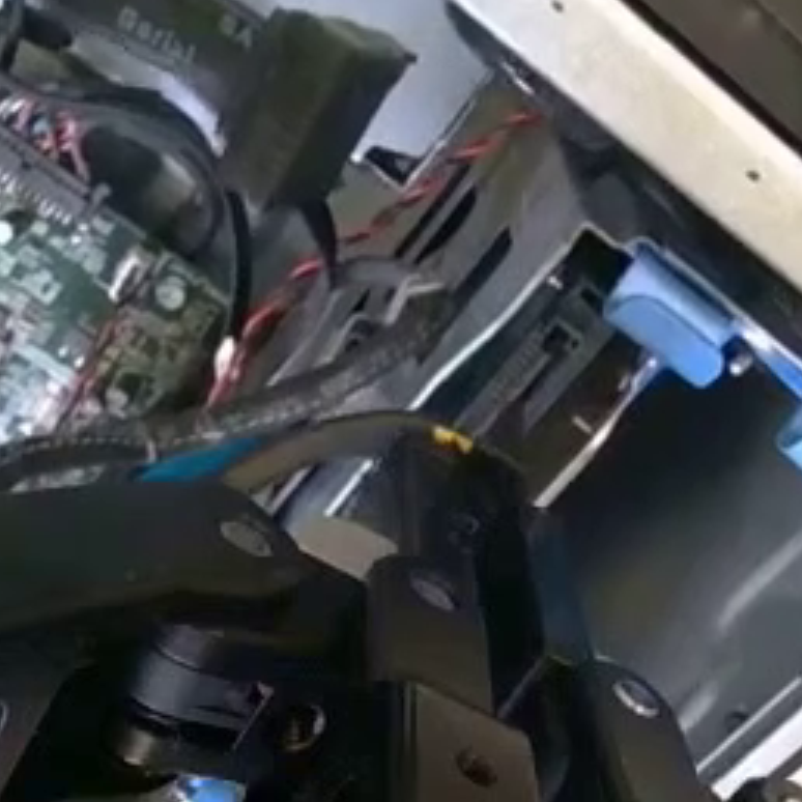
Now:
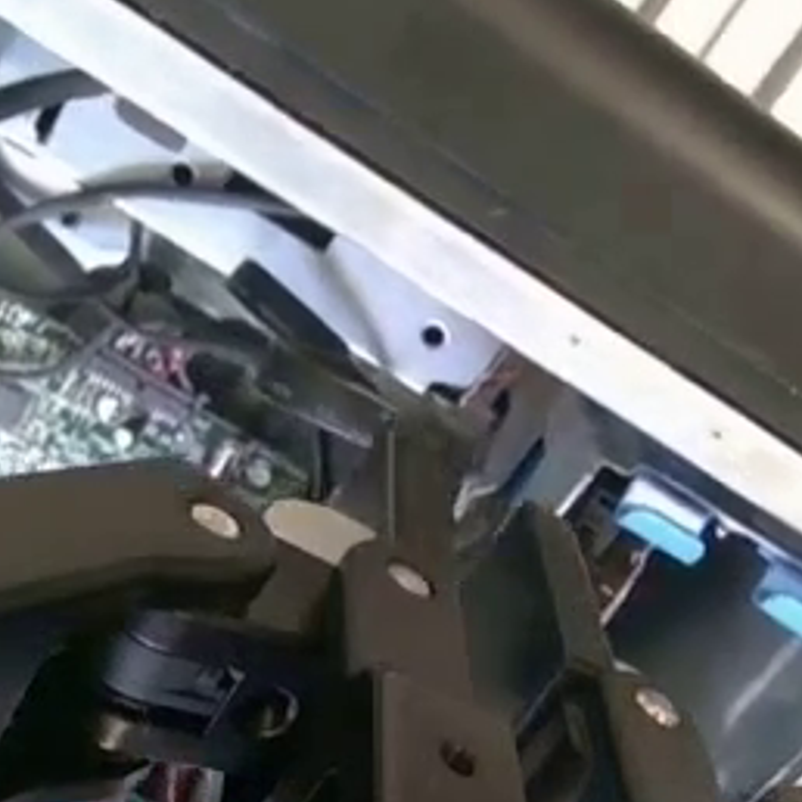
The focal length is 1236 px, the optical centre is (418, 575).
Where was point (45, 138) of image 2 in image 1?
out of view
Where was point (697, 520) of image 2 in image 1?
[716, 329]
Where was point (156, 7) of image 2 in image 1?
out of view
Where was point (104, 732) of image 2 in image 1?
on the gripper
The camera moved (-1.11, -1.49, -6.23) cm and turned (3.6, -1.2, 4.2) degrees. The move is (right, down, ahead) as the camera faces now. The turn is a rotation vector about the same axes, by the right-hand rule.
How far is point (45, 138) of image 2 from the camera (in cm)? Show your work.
In image 1: out of view, so can't triangulate
Depth ≈ 24.7 cm
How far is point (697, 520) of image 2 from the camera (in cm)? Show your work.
In image 1: (716, 329)
Lens distortion: small
Corrected for the turn = (716, 329) rotated by (-3.6, 1.2, -4.2) degrees = (724, 386)
Parallax in y = 386 - 520 = -134 px
Pixels from centre = 386 - 575 = -189 px
Depth = (focal length * move down - pixels from centre * move ahead) / parallax = (1236 * (-1.49) - (-189) * (-6.23)) / (-134) = (-1841.64 - 1177.47) / (-134) = -3019.11 / (-134) = 22.5 cm
